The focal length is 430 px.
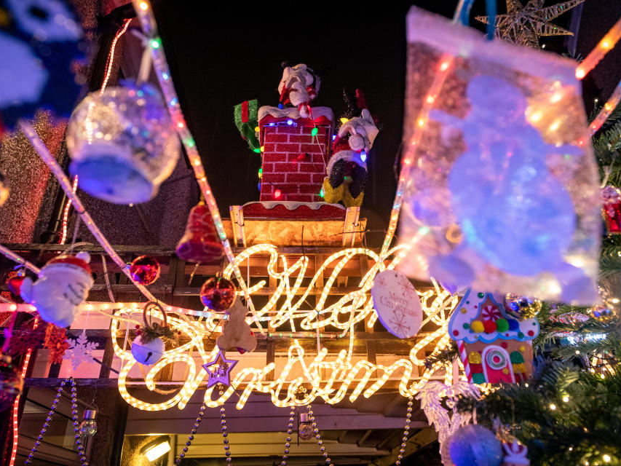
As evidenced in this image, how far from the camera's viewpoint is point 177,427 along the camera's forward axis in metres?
5.21

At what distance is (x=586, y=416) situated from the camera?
1.28 m

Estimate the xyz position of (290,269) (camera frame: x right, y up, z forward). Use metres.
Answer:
(-0.14, -0.27, 3.08)

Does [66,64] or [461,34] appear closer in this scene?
[461,34]

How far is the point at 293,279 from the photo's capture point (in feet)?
16.4

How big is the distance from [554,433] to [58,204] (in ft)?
15.0

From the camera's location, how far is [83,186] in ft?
3.74

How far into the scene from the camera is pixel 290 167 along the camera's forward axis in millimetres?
4239

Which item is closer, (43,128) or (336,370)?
(336,370)

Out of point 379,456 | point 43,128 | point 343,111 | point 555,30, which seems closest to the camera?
point 555,30

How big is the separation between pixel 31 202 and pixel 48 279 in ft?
10.2

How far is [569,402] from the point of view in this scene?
1.47m

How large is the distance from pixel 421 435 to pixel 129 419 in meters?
3.93

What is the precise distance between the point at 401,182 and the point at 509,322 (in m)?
0.80

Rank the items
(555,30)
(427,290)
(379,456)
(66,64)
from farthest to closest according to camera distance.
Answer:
(379,456) → (427,290) → (555,30) → (66,64)

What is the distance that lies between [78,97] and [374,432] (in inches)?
247

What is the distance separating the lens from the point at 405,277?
2.08 metres

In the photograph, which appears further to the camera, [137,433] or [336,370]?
[137,433]

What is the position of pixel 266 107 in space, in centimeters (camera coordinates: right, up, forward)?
(-46, 130, 442)

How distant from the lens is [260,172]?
4296 millimetres

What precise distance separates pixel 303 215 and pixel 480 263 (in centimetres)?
239

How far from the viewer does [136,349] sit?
2299mm

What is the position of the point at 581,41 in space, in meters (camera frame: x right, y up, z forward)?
(3.22, 2.27, 5.05)
